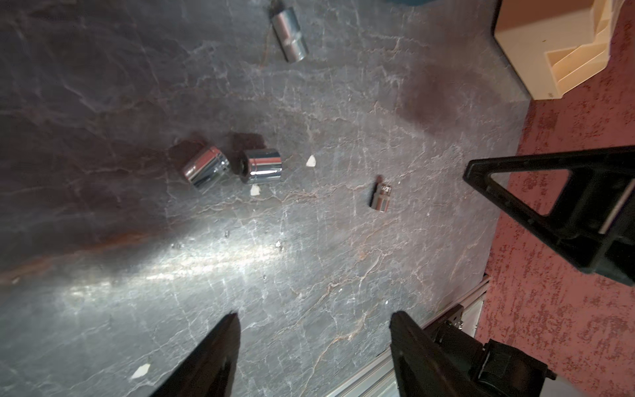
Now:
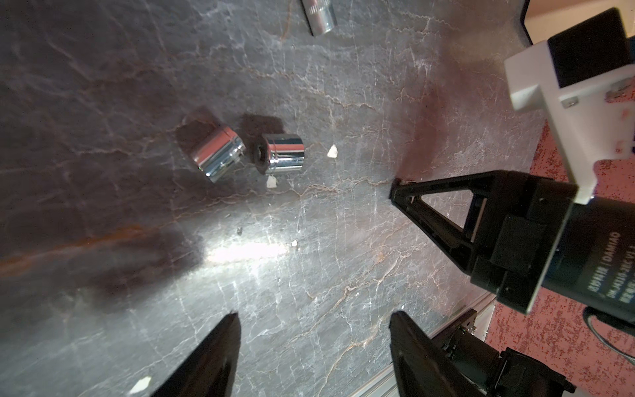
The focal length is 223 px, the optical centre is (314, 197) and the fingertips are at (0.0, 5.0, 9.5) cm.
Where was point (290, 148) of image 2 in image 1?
[268, 161]
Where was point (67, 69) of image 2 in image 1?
[78, 104]
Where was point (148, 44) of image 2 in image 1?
[144, 79]
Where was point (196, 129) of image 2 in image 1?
[186, 148]
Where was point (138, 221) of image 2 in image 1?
[138, 227]
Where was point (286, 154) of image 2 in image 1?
[265, 167]
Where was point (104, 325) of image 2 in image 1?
[109, 317]
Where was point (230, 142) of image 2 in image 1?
[215, 158]
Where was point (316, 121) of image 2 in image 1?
[295, 135]
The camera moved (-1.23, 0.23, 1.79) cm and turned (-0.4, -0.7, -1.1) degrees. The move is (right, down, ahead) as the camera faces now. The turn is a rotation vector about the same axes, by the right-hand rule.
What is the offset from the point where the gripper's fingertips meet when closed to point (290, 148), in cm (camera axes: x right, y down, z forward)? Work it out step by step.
Same point in image 1: (268, 161)
Lens distortion: small
Without the rotation = (268, 161) rotated by (0.4, 0.7, 1.1) degrees = (271, 159)
Disparity in x = 271 - 290 = -19 px
Pixels from centre = 271 - 314 = -43 px
Depth = (focal length · move right - pixels from centre · move ahead) / disparity = (223 · (-1.23) - (-43) · 1.79) / (-19) = (-274.29 - (-76.97)) / (-19) = -197.32 / (-19) = 10.4 cm
Right of the camera ≈ -1.1 cm
Down from the camera ≈ -2.1 cm
From the fingertips = (right, down, depth) - fingertips = (-1.1, -2.1, 10.4) - (0.0, 5.0, 9.5) = (-1.1, -7.1, 0.9) cm
If I closed now, would that point be between the fingertips? no
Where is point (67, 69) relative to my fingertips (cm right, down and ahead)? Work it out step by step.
Same point in image 1: (78, 104)
Lens distortion: small
Without the rotation = (78, 104) rotated by (0.4, 0.7, 1.1) degrees = (85, 99)
Disparity in y = 99 - 69 = 30 px
Pixels from centre = 99 - 197 = -98 px
Depth = (focal length · move down - pixels from centre · move ahead) / disparity = (223 · 0.23 - (-98) · 1.79) / 30 = (51.29 - (-175.42)) / 30 = 226.71 / 30 = 7.6 cm
Right of the camera ≈ -8.5 cm
Down from the camera ≈ -4.1 cm
From the fingertips = (right, down, depth) - fingertips = (-8.5, -4.1, 7.6) - (0.0, 5.0, 9.5) = (-8.5, -9.1, -1.9) cm
If I closed now, would that point be between the fingertips? no
